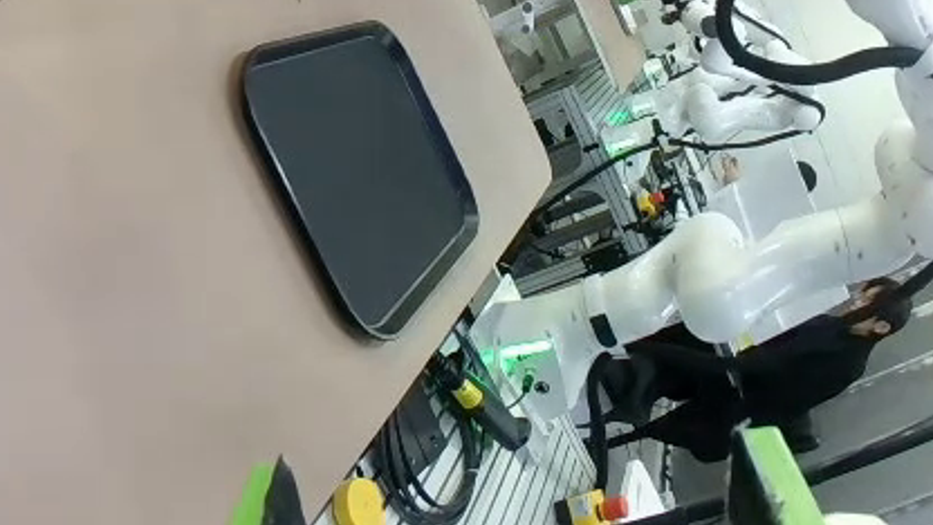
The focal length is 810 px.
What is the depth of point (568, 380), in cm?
117.6
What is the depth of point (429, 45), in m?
1.016
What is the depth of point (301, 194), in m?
0.627
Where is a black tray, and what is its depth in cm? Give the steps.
Pixel: (346, 131)
Endpoints: (300, 38), (428, 293)
Size in the image = √((428 − 300)² + (293 − 38)²) = 285 px
True size ≈ 26.1 cm
Distance = focal length × true size ÷ size in the image = 810 × 26.1 ÷ 285 = 74.2 cm
